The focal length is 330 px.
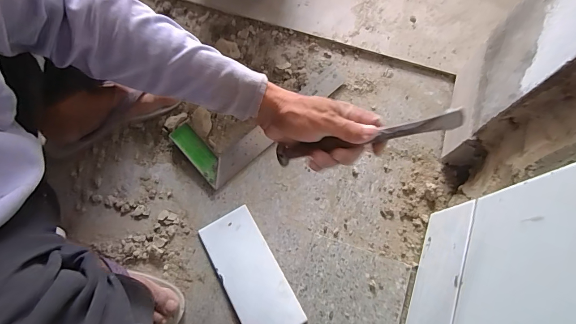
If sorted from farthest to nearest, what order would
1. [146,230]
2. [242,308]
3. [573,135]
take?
[146,230], [242,308], [573,135]

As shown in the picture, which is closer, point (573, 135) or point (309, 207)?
point (573, 135)

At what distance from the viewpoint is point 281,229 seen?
21.04 inches

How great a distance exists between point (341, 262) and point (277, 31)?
1.402 ft

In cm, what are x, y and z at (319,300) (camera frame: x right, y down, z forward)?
(4.6, 20.5, 49.2)

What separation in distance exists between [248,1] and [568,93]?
1.735ft

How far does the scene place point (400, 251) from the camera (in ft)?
1.691

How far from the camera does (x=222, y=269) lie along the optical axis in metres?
0.512

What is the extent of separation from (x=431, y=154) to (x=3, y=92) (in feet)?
1.804

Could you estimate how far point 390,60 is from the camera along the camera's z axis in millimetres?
606

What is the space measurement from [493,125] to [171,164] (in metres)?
0.480

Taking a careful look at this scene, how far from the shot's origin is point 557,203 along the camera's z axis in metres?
0.369

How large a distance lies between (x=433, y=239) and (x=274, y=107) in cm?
32.4

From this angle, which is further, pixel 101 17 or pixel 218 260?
pixel 218 260

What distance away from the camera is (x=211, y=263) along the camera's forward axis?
517 mm

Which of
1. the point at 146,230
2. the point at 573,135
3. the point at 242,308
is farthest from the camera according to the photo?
the point at 146,230

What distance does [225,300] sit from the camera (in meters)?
0.503

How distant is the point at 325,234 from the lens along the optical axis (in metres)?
0.528

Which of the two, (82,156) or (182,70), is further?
(82,156)

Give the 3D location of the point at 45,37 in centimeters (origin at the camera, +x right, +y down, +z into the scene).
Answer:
(-21.9, -11.3, 30.7)

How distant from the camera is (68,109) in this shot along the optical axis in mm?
517

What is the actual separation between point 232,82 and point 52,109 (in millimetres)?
332

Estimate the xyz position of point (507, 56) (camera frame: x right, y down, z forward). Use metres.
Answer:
(0.269, -0.129, 0.410)
